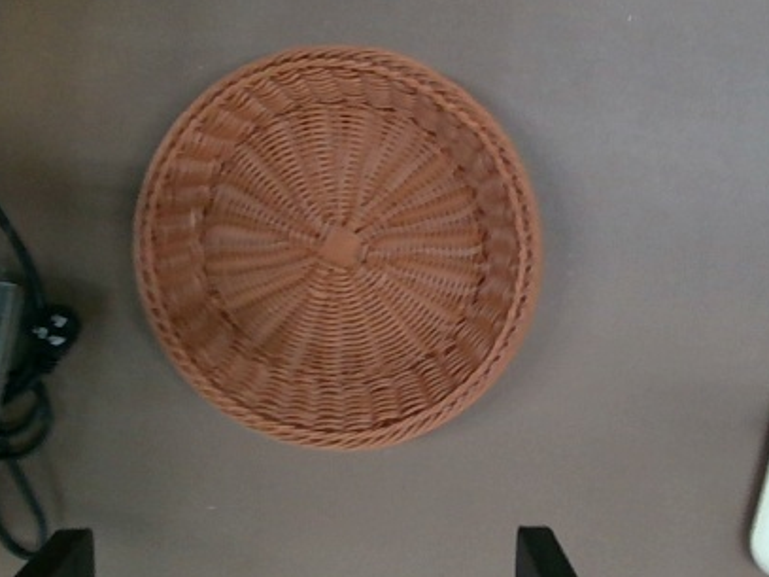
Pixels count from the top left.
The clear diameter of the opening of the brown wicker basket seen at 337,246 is 27 centimetres.
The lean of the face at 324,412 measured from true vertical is 37 degrees.
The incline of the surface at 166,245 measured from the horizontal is 61 degrees.
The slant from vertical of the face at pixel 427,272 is 88 degrees.
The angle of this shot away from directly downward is 13 degrees.
